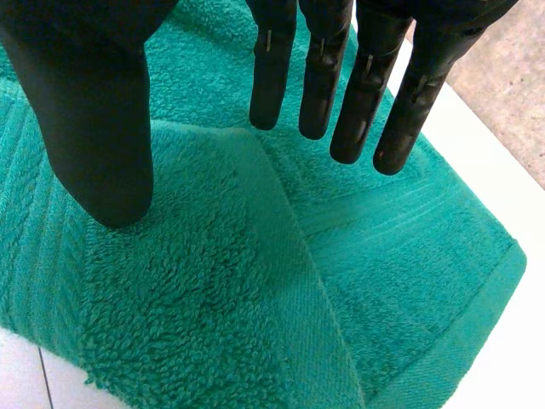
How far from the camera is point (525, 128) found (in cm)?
43.9

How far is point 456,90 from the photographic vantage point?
496 mm

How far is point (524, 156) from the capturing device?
0.443m

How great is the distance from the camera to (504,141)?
457 millimetres

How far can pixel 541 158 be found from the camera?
430 mm

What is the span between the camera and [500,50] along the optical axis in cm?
44.8
